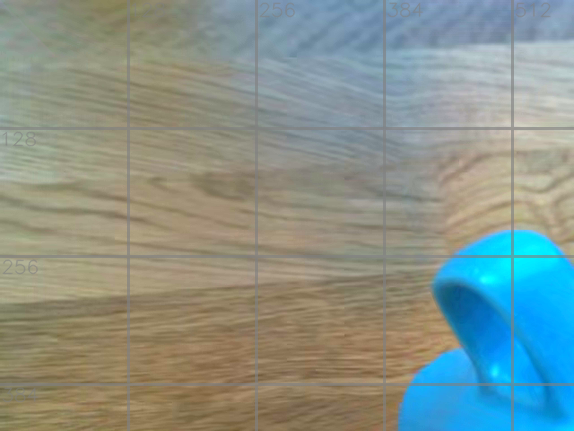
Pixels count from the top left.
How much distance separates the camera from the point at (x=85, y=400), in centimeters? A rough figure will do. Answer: Around 23 centimeters.
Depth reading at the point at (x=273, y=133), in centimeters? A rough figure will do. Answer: Around 25 centimeters.
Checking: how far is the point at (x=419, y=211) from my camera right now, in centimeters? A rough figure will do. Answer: Around 25 centimeters.
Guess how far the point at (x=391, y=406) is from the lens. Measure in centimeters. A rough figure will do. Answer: Around 24 centimeters.
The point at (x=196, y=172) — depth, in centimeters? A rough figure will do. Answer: Around 25 centimeters.
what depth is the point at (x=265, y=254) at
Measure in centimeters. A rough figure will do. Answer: Around 24 centimeters.
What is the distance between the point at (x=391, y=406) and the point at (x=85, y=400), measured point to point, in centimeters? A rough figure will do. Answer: Around 13 centimeters.
